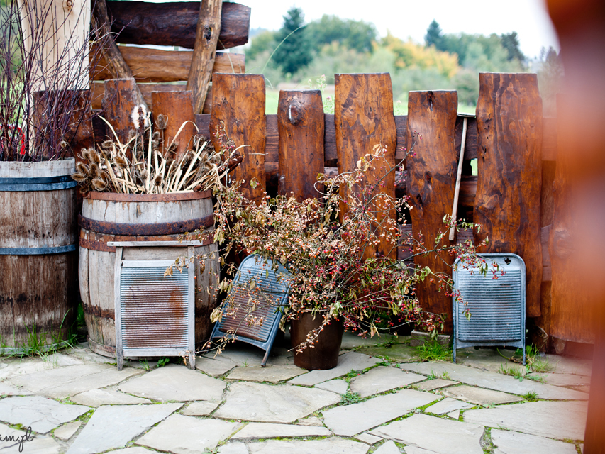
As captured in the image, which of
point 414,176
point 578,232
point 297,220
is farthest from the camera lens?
point 414,176

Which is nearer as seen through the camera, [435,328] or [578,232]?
[578,232]

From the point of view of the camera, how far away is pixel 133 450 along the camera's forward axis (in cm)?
222

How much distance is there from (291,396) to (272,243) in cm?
84

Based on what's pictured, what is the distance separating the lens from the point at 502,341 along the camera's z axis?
11.2 ft

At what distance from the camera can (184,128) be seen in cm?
379

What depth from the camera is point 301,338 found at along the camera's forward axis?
320cm

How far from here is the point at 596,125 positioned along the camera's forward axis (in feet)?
2.04

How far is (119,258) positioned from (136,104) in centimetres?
122

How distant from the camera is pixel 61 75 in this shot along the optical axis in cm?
352

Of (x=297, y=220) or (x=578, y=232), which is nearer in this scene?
(x=578, y=232)

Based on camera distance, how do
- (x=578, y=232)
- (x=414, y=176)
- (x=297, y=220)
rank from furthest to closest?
(x=414, y=176)
(x=297, y=220)
(x=578, y=232)

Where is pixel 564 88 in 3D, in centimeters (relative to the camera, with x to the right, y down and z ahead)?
(28, -15, 58)

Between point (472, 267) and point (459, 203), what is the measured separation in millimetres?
542

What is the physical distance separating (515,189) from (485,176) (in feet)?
0.68

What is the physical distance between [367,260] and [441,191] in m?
0.88

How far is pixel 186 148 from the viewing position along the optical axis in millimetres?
3637

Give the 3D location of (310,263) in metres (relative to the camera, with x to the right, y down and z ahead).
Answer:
(0.05, 0.21, 3.13)

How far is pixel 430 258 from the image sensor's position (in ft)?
12.0

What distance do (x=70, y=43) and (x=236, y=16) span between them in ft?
5.07

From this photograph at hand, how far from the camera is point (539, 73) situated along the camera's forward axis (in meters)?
0.51

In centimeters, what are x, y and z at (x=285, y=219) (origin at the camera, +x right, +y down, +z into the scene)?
(-10, -4, 306)

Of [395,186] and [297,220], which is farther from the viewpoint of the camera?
[395,186]
